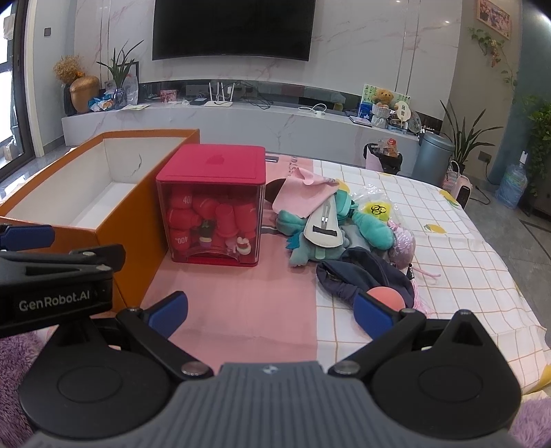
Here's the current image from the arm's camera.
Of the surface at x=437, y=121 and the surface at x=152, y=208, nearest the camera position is the surface at x=152, y=208.
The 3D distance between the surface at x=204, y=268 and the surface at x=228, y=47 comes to 1.70m.
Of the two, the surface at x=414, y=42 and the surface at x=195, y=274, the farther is the surface at x=414, y=42.
